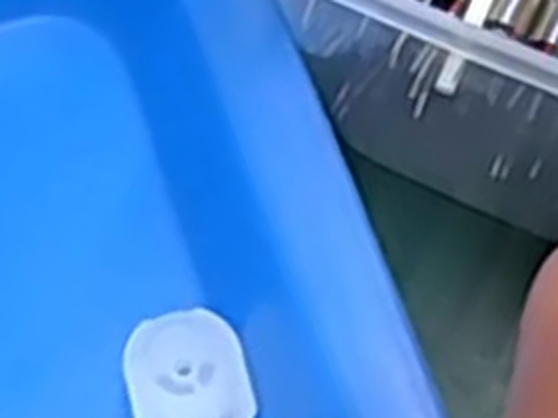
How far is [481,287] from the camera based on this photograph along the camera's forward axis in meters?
0.211

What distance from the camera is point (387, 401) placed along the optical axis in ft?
0.610

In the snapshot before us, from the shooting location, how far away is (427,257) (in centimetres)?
21.3

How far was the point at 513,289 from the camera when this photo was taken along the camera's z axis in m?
0.210

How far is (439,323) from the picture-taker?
0.211 metres

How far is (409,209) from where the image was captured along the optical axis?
213 millimetres

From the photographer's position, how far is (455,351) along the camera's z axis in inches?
8.25

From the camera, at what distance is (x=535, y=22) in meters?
0.189
